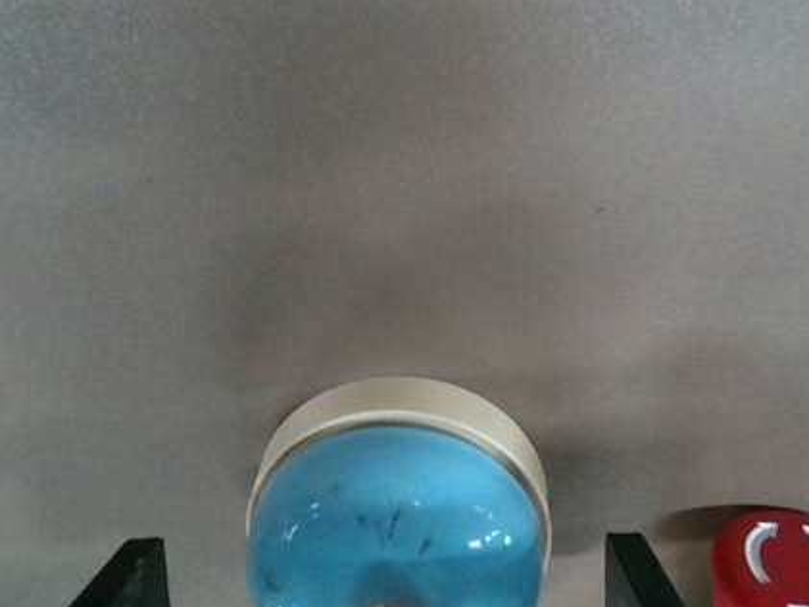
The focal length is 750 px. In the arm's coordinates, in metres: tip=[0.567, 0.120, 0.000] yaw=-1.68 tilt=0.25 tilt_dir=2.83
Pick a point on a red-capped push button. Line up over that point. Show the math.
Red-capped push button: pixel (790, 577)
Going straight down, the gripper lands at: (385, 548)
Gap right in the image ~ 0.082 m
Gap up in the image ~ 0.006 m, ignoring height (the point only appears below the landing spot because of the viewpoint)
Image right, in the arm's axes = (cos(yaw), sin(yaw)) = (cos(-1.68), sin(-1.68)) = (-0.109, -0.994)
Image up, in the arm's axes = (-sin(yaw), cos(yaw)) = (0.994, -0.109)
Move = gap right * image right + gap up * image up = 0.082 * (-0.109, -0.994) + 0.006 * (0.994, -0.109) = (-0.003, -0.082) m
Goal = tip + move = (0.567, 0.120) + (-0.003, -0.082) = (0.564, 0.038) m
Length of the move = sqrt((-0.003)**2 + (-0.082)**2) = 0.082 m
Lined up already (within 0.02 m)? 0.082 >= 0.02, so no
